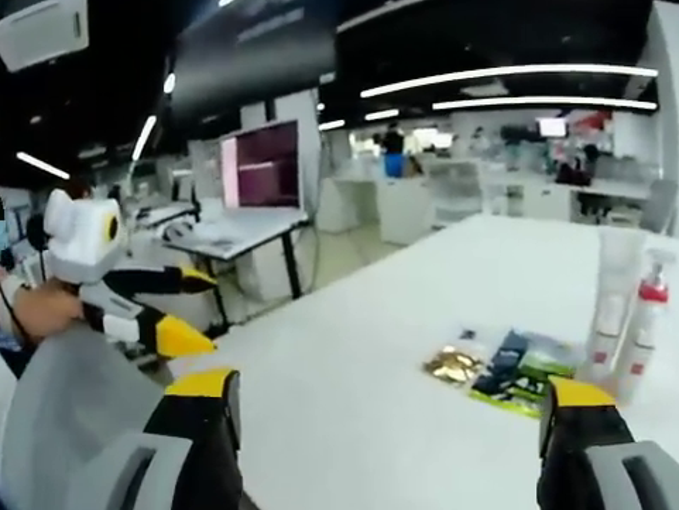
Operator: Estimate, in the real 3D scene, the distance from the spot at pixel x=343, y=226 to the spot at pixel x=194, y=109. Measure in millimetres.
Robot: about 3164 mm
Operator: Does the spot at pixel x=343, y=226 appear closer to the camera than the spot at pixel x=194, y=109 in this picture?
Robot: no
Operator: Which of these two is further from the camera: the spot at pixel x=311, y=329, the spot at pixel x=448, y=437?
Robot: the spot at pixel x=311, y=329
